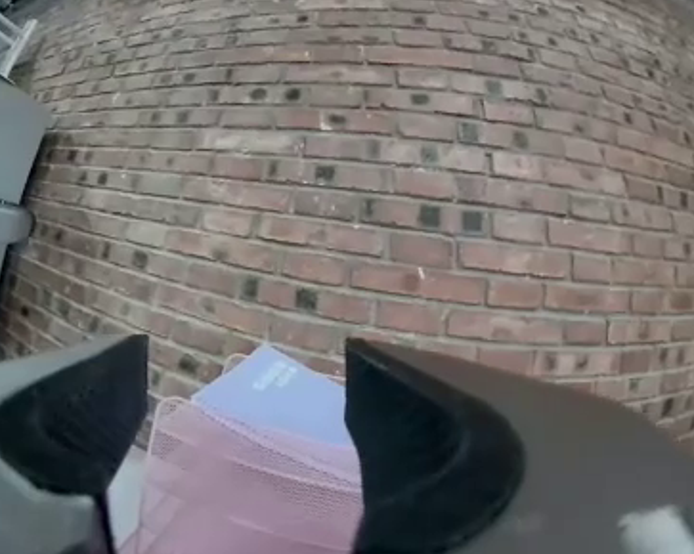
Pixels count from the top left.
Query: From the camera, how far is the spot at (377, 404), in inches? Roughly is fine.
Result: Roughly 4 inches.
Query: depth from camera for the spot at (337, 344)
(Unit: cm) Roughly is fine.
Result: Roughly 54 centimeters.
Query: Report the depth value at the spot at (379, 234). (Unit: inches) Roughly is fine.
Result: Roughly 21 inches.
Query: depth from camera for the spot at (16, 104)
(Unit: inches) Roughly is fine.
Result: Roughly 12 inches.
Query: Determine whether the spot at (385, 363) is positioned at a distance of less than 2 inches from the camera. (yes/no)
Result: No.
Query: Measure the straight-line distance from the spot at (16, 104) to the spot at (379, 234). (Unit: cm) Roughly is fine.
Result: Roughly 94 centimeters.
